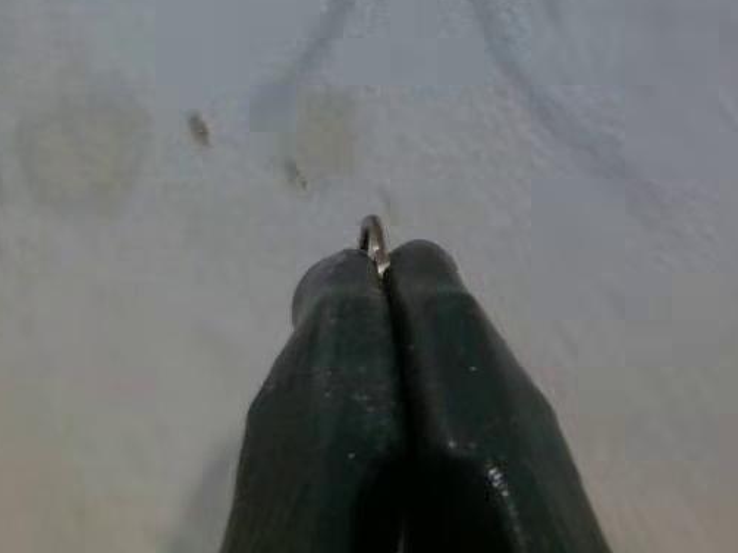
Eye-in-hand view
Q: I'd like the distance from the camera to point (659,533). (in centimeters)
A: 14.6 cm
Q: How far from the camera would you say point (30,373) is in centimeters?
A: 28.4 cm
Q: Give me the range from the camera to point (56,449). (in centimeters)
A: 29.5 cm
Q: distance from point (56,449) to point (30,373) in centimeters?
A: 4.2 cm
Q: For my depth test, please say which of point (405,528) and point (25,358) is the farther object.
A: point (25,358)
